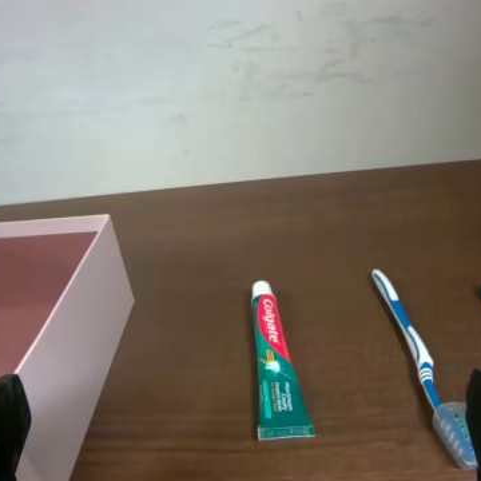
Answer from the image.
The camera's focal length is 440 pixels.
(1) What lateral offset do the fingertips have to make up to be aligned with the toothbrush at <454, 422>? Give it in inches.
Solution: Right: 1.8 inches.
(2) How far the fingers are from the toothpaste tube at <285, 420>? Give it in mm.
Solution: Roughly 194 millimetres.
